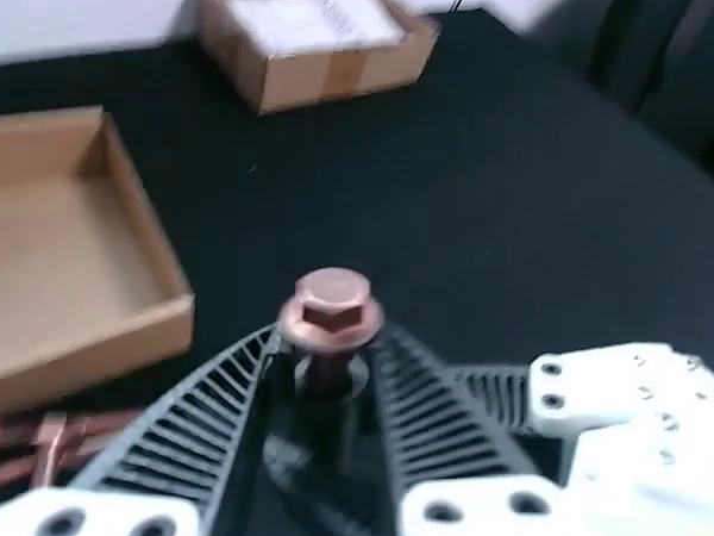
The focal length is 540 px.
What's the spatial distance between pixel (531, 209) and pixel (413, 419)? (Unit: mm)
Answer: 375 millimeters.
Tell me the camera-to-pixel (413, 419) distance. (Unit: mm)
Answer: 97 millimeters.
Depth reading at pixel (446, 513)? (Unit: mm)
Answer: 76 millimeters.
